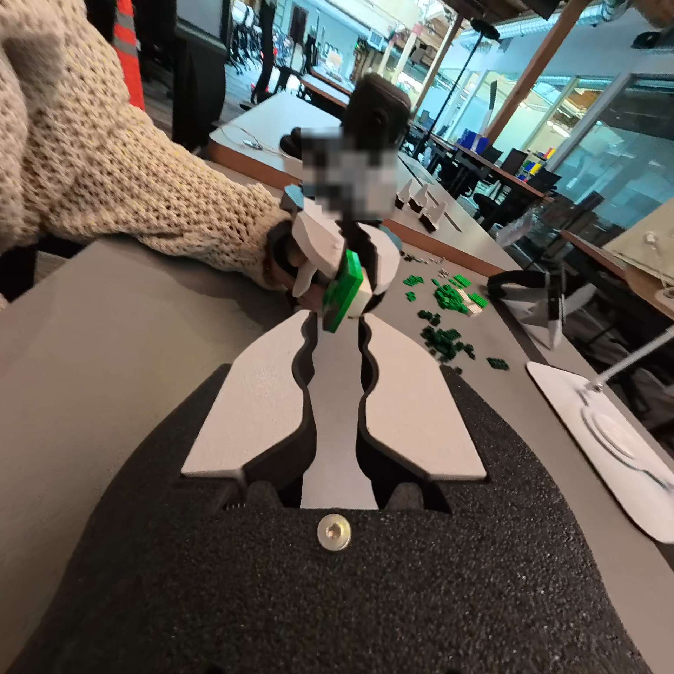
Weighing the spot at pixel (517, 451) against the knitted sleeve near (109, 182) for camera distance, the nearer is the spot at pixel (517, 451).
The spot at pixel (409, 355) is at a depth of 0.10 metres.
From the lens, the spot at pixel (608, 137) is about 4.08 metres away.
The depth at the spot at pixel (629, 141) is 3.83 metres.
